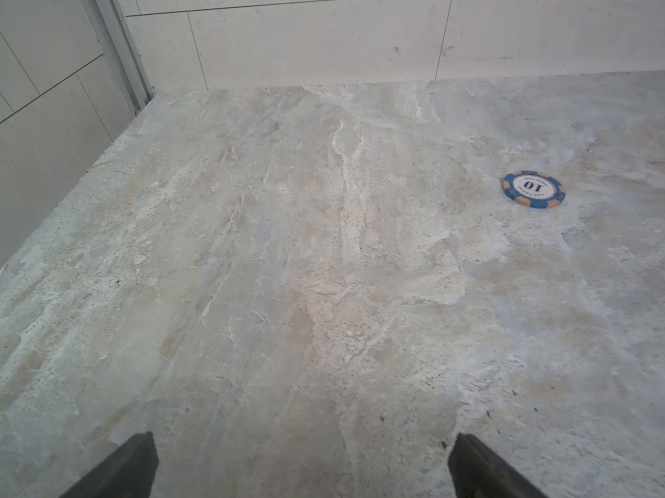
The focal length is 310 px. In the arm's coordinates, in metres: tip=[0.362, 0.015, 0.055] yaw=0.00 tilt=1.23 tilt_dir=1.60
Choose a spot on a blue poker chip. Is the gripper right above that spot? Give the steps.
Blue poker chip: pixel (533, 189)
Spot straight below the gripper: (308, 489)
Error right in the picture: about 0.172 m
Error up in the picture: about 0.171 m
Picture right, in the arm's axes = (cos(yaw), sin(yaw)) = (cos(0.00), sin(0.00)) = (1.000, 0.000)
Picture up, in the arm's axes = (-sin(yaw), cos(yaw)) = (0.000, 1.000)
Move = error right * picture right + error up * picture up = 0.172 * (1.000, 0.000) + 0.171 * (0.000, 1.000) = (0.172, 0.171) m
Goal = tip + move = (0.362, 0.015) + (0.172, 0.171) = (0.534, 0.186) m
Length of the move = sqrt(0.172^2 + 0.171^2) = 0.243 m
Lined up (within 0.02 m)? 0.243 >= 0.02, so no
